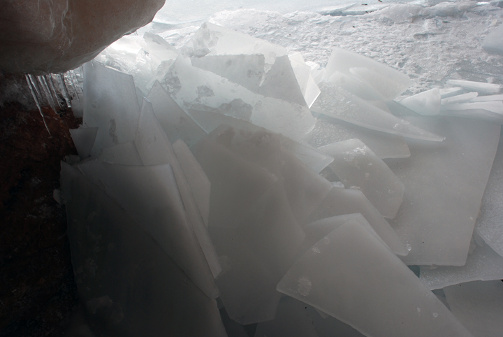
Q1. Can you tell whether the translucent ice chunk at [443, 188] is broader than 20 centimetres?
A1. yes

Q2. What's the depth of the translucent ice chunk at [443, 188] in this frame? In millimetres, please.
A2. I'd estimate 1387 millimetres.

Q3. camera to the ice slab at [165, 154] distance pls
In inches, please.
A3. The depth is 41.0 inches.

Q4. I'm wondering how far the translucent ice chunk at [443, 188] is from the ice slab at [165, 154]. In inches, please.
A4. Around 42.7 inches, point to point.

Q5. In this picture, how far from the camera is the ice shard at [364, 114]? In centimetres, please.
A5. Approximately 163.7 centimetres.

